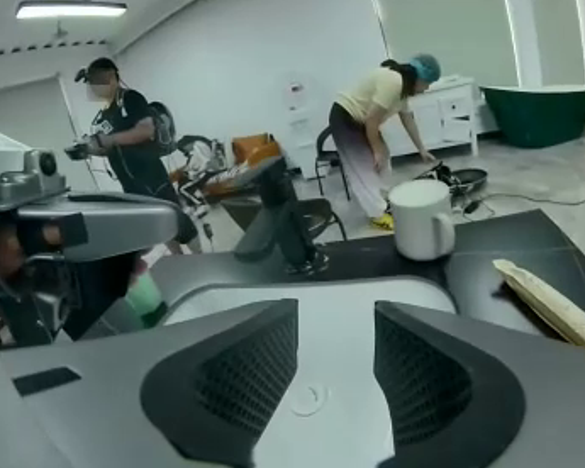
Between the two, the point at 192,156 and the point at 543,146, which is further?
the point at 192,156

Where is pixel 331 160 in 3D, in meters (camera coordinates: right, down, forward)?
(0.362, -0.694, 2.341)

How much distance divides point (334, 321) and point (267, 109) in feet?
10.473

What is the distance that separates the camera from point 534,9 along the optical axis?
1.319 meters

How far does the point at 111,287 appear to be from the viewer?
199 millimetres

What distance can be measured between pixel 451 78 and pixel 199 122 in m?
3.376

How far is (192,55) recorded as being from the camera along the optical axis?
9.492 ft

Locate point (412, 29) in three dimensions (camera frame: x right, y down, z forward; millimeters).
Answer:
(1275, -2213, 2024)

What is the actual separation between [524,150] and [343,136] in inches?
77.60

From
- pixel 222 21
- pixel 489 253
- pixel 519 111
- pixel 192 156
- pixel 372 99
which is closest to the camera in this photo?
pixel 489 253

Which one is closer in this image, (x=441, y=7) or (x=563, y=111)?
(x=563, y=111)

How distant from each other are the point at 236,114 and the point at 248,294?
10.805ft

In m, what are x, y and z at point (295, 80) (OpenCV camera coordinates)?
(-0.009, -1.807, 2.703)

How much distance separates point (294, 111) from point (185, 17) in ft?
6.870

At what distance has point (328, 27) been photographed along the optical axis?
225.0 centimetres

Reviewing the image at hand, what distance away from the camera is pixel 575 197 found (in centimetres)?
108.0

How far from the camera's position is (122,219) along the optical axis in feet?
0.518

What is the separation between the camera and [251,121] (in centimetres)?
318.4

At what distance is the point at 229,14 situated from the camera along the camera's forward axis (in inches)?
96.61

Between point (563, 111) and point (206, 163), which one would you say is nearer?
point (563, 111)

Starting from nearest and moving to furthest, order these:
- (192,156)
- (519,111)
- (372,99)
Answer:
(372,99) → (519,111) → (192,156)

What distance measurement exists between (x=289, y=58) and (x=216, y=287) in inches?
117.71

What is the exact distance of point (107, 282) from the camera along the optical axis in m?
0.196
